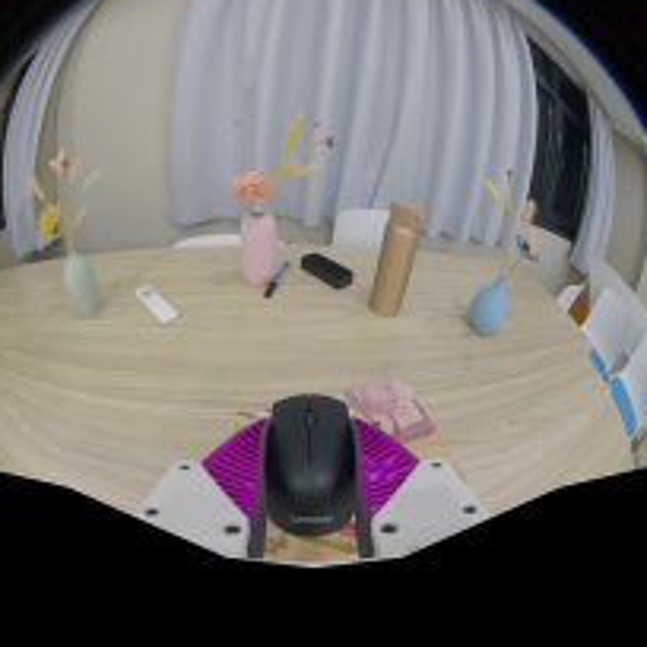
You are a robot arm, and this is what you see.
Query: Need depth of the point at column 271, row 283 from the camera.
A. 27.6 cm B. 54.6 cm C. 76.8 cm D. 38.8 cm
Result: B
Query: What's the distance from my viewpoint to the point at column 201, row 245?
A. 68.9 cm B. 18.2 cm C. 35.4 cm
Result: A
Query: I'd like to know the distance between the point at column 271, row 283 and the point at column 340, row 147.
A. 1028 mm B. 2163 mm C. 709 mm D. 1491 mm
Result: C
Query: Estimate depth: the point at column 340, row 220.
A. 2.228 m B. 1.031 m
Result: B
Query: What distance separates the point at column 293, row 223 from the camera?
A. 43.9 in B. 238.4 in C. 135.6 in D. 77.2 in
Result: A
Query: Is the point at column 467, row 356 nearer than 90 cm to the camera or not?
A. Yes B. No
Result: A
